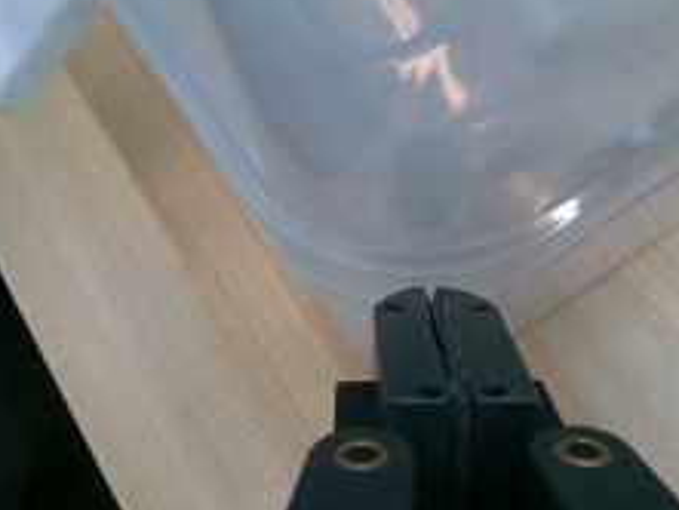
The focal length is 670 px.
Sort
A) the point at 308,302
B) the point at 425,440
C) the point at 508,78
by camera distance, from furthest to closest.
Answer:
the point at 508,78 > the point at 308,302 > the point at 425,440

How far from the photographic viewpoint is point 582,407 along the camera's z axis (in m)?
0.20

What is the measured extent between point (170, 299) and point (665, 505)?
0.634 feet

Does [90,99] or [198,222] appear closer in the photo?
[198,222]

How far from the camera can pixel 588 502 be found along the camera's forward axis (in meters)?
0.06

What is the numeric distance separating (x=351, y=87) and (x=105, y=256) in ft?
0.35

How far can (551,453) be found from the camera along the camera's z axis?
68 mm

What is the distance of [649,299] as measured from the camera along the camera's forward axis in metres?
0.21

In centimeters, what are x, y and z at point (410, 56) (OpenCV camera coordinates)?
(2.7, -7.4, 25.3)

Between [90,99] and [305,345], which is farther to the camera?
[90,99]

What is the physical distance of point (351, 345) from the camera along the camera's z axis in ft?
0.71

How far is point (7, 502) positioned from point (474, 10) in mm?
264

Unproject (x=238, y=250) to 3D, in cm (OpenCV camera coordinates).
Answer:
(-3.5, -0.1, 23.4)

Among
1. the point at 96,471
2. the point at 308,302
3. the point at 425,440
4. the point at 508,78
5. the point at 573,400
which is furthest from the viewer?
the point at 96,471

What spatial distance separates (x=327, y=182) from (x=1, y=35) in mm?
104

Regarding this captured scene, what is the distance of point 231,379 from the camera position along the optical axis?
0.22 metres

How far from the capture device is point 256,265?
23.2 cm

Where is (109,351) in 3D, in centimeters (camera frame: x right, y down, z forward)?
(-7.7, 3.3, 22.6)

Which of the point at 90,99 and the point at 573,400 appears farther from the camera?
the point at 90,99

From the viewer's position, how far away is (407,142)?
0.24m

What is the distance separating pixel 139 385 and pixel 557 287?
140 millimetres

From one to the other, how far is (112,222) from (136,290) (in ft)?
0.09

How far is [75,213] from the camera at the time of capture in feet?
0.81
